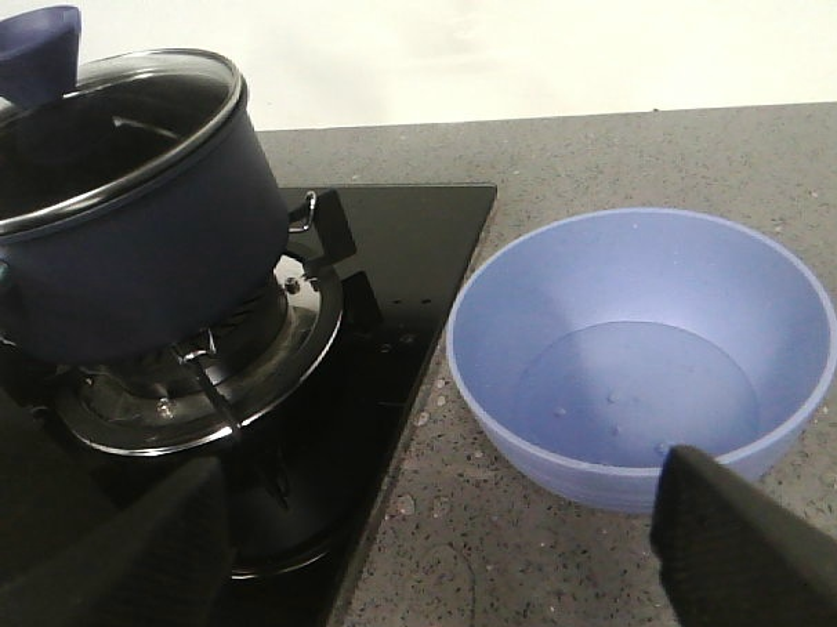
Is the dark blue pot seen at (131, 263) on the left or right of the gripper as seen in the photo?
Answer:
Left.
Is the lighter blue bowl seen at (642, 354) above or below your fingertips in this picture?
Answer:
In the picture, the lighter blue bowl seen at (642, 354) is above the fingertips.
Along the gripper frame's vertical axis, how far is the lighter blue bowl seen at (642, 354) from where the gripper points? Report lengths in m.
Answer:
The gripper should go 0.063 meters down.
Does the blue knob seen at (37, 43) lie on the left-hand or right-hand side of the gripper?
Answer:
My answer: left.
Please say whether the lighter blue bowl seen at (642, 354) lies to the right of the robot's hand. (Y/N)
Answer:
Y
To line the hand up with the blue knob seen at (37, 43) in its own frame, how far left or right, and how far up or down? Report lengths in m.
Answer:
It's 0.170 meters left and 0.078 meters up in the gripper's frame.
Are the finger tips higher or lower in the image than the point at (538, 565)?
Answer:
In the image, the finger tips appear higher than the point at (538, 565).
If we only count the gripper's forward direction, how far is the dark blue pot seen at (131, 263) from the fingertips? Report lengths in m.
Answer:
I'd say 0.187 meters.
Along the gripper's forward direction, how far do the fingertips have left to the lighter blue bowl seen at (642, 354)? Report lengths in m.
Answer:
0.204 meters along the approach axis.
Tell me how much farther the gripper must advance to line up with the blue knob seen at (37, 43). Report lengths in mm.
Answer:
212 millimeters from the fingertips.
